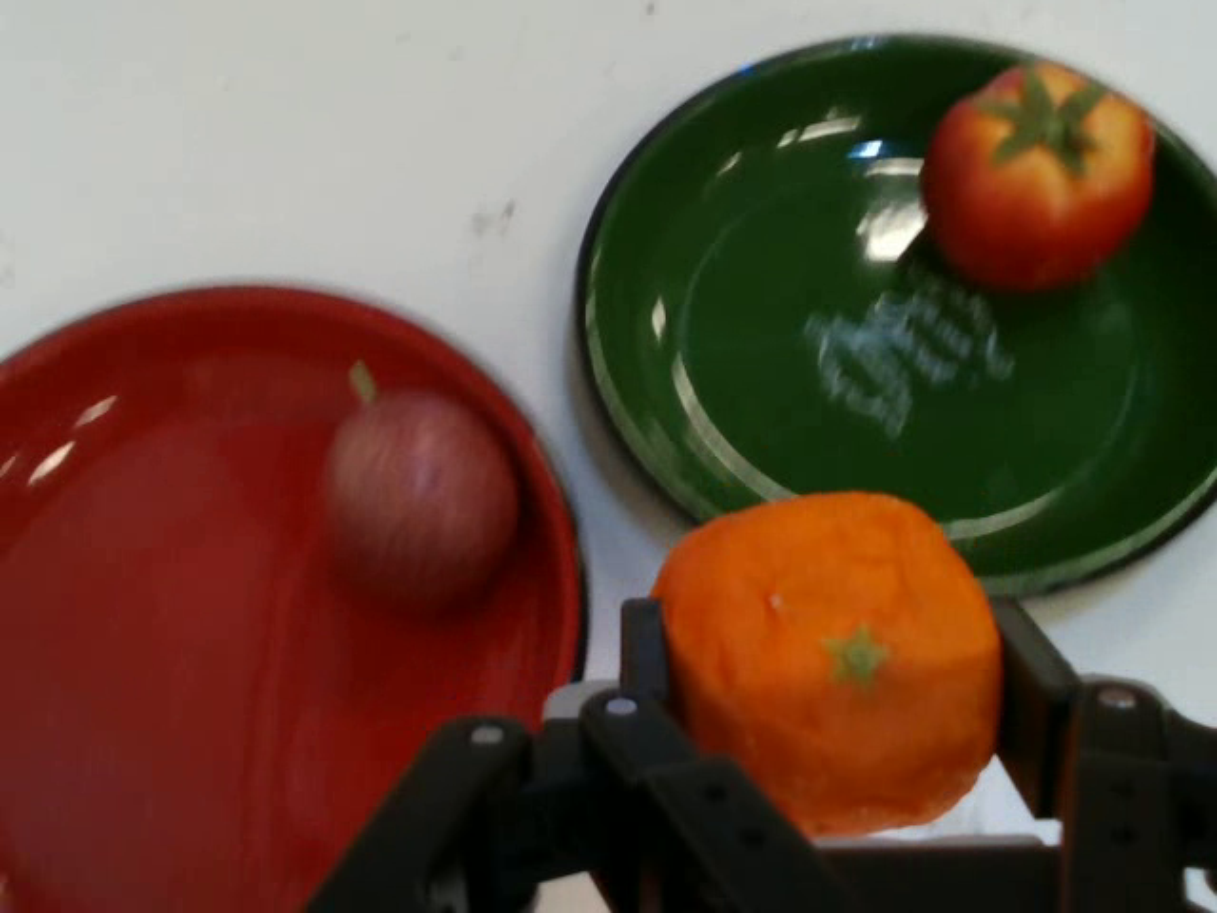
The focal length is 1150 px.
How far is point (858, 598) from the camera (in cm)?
16.2
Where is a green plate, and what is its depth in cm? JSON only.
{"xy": [761, 341], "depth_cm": 41.2}
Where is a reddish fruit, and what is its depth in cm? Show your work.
Position in the image: (421, 499)
Endpoints: (411, 605), (432, 394)
Size in pixels = √((432 − 411)² + (605 − 394)²) = 212 px
True size ≈ 6.6 cm
Depth = focal length × true size ÷ size in pixels = 1150 × 6.6 ÷ 212 = 35.8 cm
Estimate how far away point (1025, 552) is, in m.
0.361
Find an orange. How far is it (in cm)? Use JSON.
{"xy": [831, 657], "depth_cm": 15.4}
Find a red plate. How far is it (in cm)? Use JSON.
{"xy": [153, 759], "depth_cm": 36.5}
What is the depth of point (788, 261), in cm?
42.6
